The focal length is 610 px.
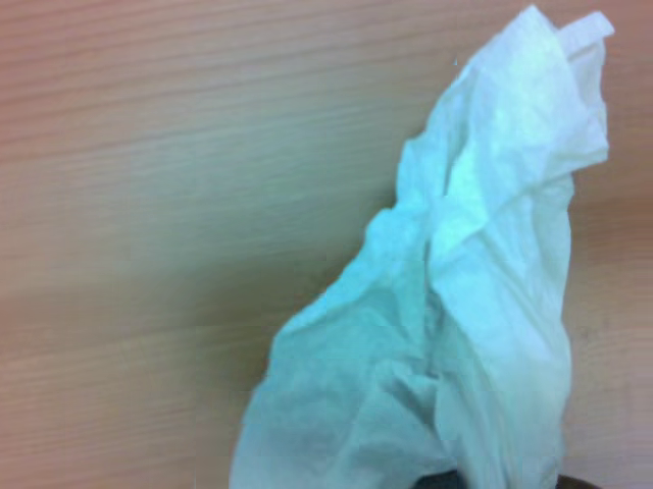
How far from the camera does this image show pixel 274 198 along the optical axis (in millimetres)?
133

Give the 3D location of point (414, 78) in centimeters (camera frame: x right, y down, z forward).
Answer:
(1.7, -3.6, 13.1)

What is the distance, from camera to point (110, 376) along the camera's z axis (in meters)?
0.14

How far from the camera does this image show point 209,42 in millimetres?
130

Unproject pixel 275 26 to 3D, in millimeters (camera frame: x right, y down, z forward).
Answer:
(-13, -47, 130)

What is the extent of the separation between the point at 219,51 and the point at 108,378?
7.5cm

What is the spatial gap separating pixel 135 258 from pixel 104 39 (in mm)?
47

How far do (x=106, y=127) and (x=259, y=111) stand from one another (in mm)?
33

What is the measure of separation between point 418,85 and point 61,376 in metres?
0.10

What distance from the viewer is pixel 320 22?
130mm

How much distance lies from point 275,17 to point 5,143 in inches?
2.51

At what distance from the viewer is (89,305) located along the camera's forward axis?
13.4 cm

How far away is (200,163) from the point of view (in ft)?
0.43

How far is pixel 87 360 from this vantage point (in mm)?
135

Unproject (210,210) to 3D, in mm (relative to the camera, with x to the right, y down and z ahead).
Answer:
(-27, -8, 133)

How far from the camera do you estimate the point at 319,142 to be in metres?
0.13

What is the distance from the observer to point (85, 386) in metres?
0.14
